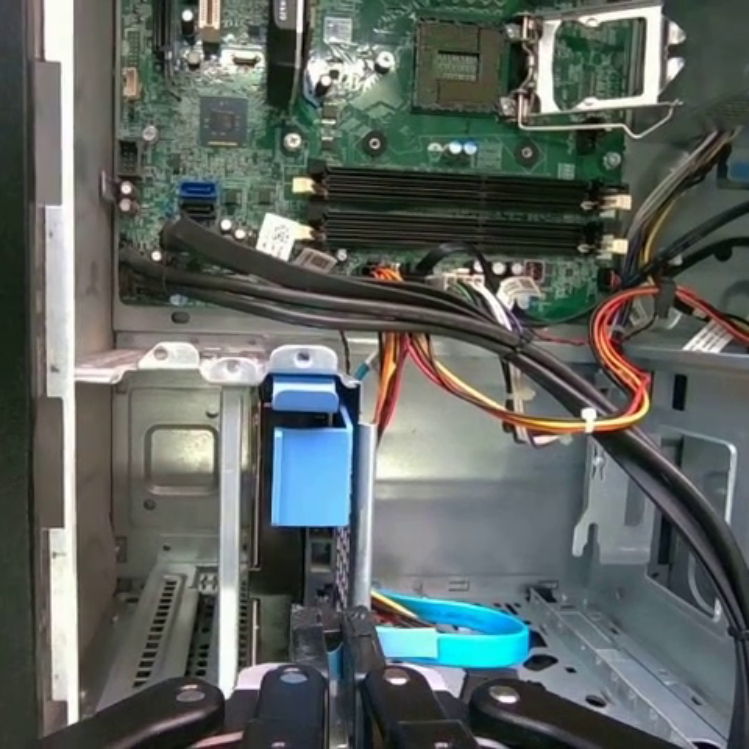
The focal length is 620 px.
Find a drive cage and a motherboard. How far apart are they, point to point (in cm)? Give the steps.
Drive cage: pixel (177, 468), depth ≈ 31.4 cm
Motherboard: pixel (266, 141), depth ≈ 28.7 cm
Difference across the image ≈ 16.3 cm
Depth difference = 31.4 - 28.7 = 2.7 cm
Total distance = √(difference across the image² + depth difference²) = √(16.3² + 2.7²) = 16.5 cm
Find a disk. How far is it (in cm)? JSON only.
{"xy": [311, 468], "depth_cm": 16.2}
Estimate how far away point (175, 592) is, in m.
0.287
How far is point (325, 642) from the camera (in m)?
0.141
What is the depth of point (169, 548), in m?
0.317
